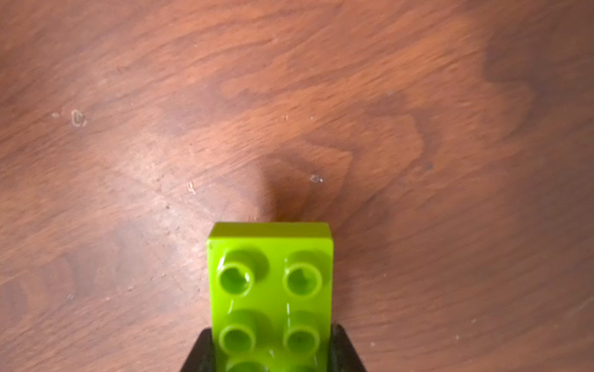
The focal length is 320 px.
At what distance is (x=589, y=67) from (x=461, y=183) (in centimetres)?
4.5

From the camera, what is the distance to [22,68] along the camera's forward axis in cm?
9.5

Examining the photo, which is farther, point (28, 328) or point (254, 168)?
point (28, 328)

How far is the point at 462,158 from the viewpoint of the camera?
0.103 metres

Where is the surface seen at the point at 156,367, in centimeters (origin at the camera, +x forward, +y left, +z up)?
(13.0, 5.8, -6.9)

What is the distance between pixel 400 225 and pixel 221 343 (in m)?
0.066

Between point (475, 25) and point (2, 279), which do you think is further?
point (2, 279)

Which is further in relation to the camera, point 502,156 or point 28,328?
point 28,328

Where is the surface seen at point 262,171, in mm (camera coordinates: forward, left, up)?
(105, 12, 5)

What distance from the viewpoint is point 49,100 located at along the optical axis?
3.88 inches

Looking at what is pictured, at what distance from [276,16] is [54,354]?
15.2 cm

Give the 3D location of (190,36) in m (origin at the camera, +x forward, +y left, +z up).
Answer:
(0.092, 0.033, 0.042)

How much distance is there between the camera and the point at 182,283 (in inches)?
4.64

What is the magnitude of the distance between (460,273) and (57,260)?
147 mm

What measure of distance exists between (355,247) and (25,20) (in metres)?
0.126

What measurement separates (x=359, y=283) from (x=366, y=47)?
74mm

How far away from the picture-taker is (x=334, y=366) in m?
0.082

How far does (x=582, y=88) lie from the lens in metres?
0.097

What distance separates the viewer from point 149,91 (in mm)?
97

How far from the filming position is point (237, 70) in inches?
3.75

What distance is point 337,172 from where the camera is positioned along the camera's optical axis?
0.343 feet
